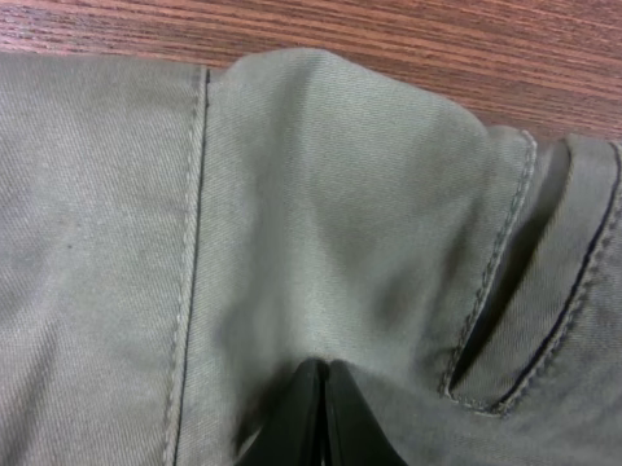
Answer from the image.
### Estimate the true distance between the surface at (344, 42) and the surface at (174, 315). (Unit: m)
0.073

### Checking: how far is the surface at (599, 350) from my camera right now? (Unit: m)
0.105

### Is the surface at (209, 241) more distant from the camera than 0.18 meters?
Nope.

### How far off is the surface at (179, 267) from whoever took this picture? (Unit: m)
0.091

### does the camera sit more than 0.2 meters from the surface at (149, 221)
Nope.

